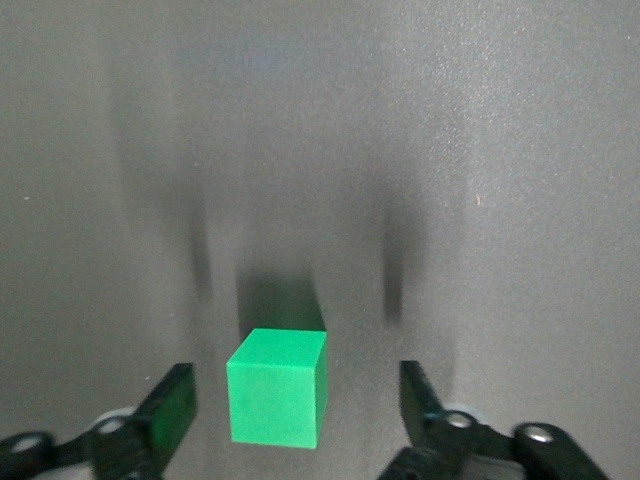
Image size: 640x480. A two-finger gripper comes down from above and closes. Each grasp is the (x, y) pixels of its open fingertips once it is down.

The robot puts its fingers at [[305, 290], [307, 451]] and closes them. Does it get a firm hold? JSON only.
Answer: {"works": true}

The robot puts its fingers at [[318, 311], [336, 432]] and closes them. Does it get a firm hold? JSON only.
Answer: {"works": true}

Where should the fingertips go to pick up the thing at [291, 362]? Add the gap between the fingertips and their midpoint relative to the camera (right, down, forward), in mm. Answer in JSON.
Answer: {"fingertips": [[223, 369], [350, 377]], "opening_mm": 58, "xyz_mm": [-16, 57, 171]}

